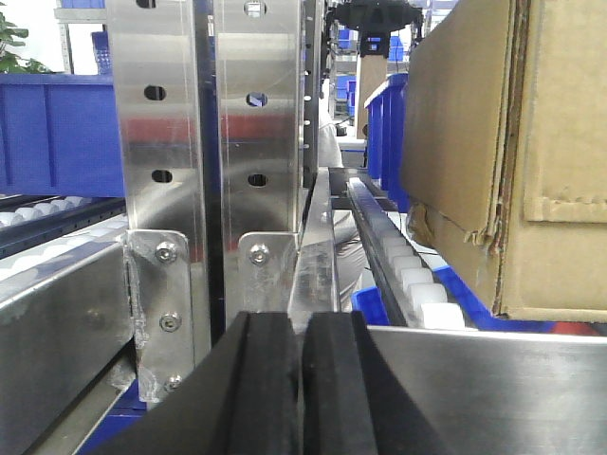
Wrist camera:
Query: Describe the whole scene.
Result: Shiny metal posts with oval holes stand on a metal frame, with rows of white rollers running back on both sides. A brown cardboard box is on the right, and blue bins are visible farther back. Two dark gripper fingers reach in from the bottom edge.
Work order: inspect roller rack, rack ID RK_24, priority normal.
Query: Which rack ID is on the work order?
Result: The rack ID is RK_24.
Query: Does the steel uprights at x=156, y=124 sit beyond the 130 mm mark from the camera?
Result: Yes.
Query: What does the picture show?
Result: A gripper's dark fingers point toward a metal rack with upright posts, white rollers, a cardboard box and blue bins.
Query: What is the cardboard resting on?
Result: It appears to rest on a metal rack with white rollers.
